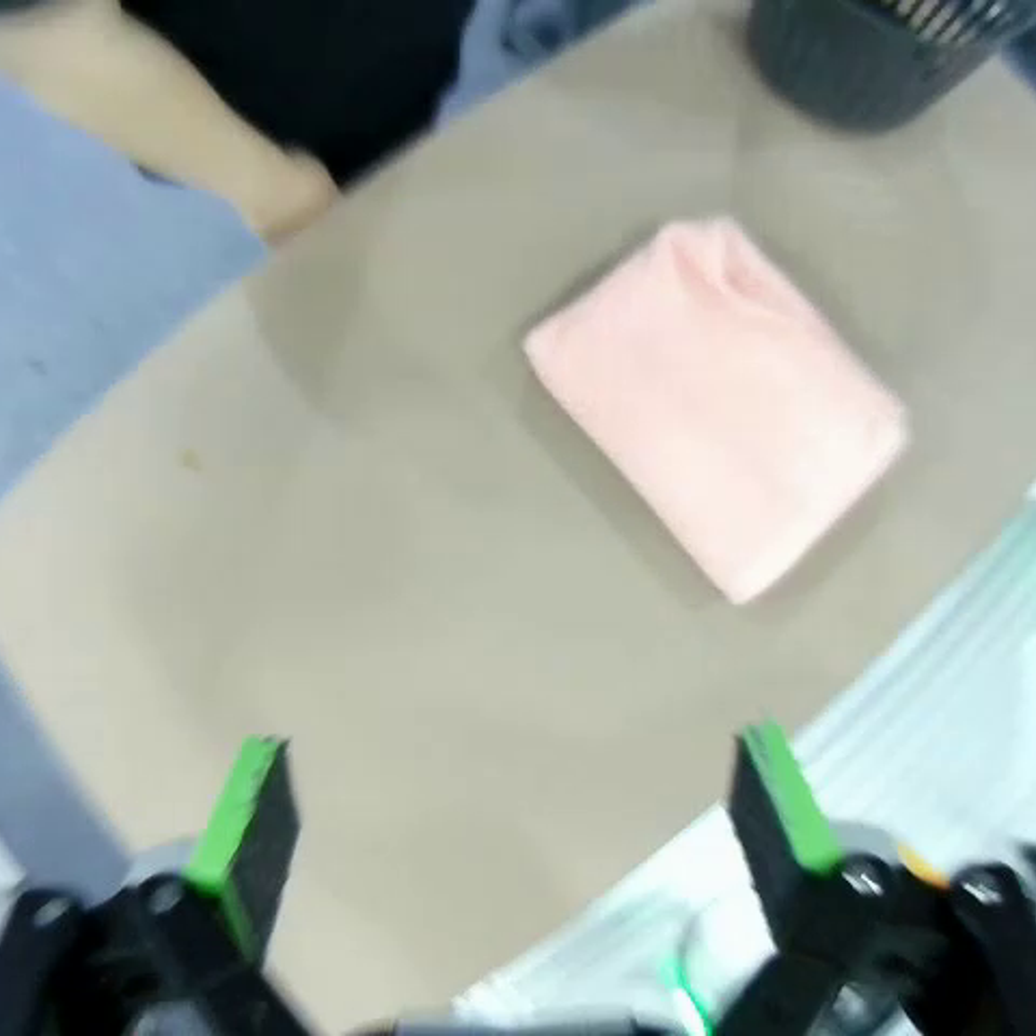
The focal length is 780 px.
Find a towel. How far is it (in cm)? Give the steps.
Location: (698, 367)
Opposite edges: (615, 270), (833, 524)
Span in the image = √((833 − 615)² + (524 − 270)²) = 335 px
True span ≈ 25.4 cm
Depth = focal length × true span / span in the image = 780 × 25.4 / 335 = 59.1 cm
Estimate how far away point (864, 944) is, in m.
0.086
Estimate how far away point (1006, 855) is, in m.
0.750
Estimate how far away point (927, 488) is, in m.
0.623
